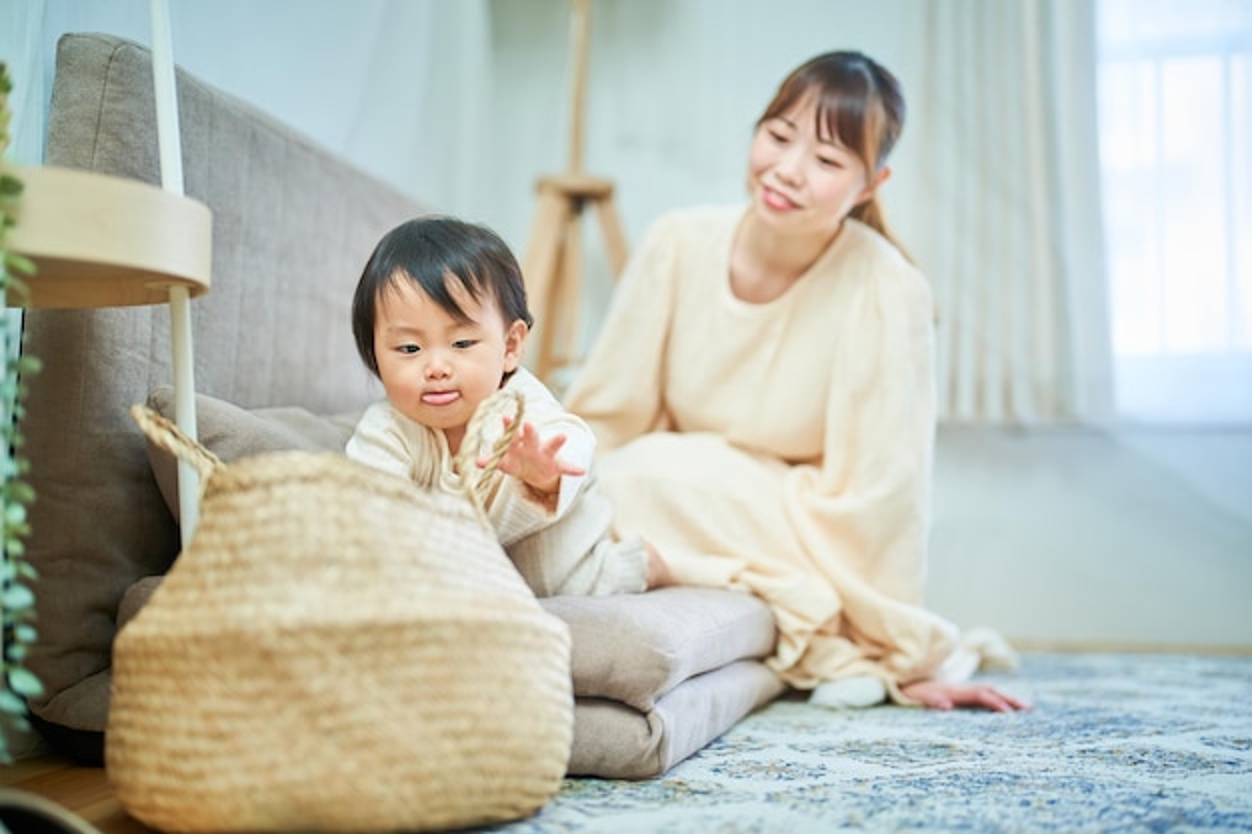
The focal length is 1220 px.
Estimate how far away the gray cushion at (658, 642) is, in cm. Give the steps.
Endpoints: (571, 657), (775, 639)
Actual size ≈ 20.8 cm
Size in the image = √((775 - 571)² + (657 - 639)²) = 205 px
Depth = focal length · actual size / size in the image = 1220 · 20.8 / 205 = 123.8 cm
